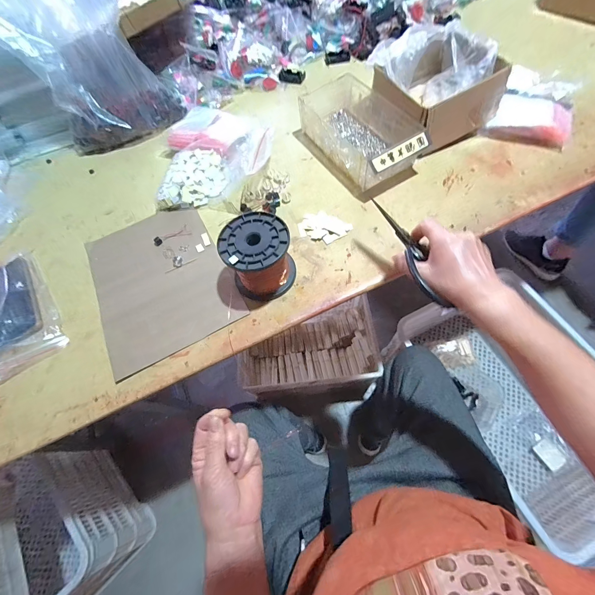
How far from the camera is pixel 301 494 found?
49.5cm

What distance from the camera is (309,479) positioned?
50.9 cm

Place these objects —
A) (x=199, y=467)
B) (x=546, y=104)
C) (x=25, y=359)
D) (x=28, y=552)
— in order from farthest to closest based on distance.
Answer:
(x=28, y=552) → (x=546, y=104) → (x=25, y=359) → (x=199, y=467)

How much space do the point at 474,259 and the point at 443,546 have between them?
30.1cm

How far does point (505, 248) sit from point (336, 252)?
3.992 ft

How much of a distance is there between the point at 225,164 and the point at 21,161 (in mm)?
504

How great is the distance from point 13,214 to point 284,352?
2.492 ft

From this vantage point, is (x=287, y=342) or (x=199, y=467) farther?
(x=287, y=342)

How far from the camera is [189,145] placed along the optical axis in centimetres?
56.5

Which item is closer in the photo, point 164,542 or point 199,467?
point 199,467

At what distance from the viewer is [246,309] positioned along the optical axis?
0.436 m

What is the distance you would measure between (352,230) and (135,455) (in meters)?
1.092

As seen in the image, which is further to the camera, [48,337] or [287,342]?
[287,342]

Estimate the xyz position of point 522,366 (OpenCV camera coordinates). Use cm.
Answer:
(24.5, 7.5, 31.6)

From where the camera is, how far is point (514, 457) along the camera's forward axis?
3.059 ft

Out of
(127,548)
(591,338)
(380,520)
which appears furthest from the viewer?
(591,338)

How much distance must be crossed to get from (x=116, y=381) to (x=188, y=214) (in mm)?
306

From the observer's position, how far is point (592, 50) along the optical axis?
659mm

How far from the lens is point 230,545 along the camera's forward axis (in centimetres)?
28.3

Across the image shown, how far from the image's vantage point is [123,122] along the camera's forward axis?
0.616m

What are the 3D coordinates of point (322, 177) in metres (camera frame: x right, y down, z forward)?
(0.048, -0.226, 0.546)

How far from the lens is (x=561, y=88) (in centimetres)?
58.0

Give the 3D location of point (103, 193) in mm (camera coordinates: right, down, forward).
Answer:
(-396, -212, 592)
